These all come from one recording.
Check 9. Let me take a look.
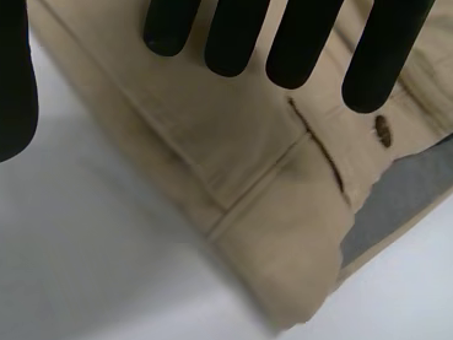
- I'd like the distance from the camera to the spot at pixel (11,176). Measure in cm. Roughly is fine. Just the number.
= 13
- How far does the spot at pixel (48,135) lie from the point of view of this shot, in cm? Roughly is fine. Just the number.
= 15
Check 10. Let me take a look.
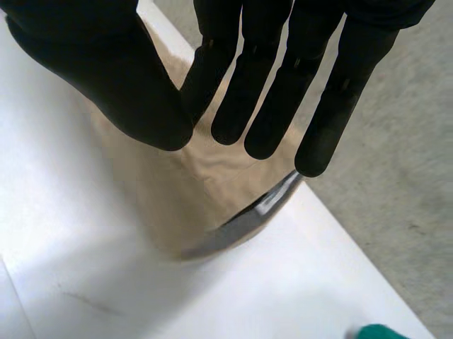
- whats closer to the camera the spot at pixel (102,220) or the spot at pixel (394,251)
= spot at pixel (102,220)
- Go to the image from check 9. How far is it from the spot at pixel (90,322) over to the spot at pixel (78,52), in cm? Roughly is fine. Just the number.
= 9
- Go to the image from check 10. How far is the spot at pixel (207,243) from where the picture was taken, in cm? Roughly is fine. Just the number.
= 30
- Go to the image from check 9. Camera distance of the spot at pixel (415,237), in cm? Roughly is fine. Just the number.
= 26
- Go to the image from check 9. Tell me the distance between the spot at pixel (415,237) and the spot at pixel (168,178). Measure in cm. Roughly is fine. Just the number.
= 16
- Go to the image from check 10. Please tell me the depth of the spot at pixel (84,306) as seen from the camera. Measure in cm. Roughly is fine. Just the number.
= 19
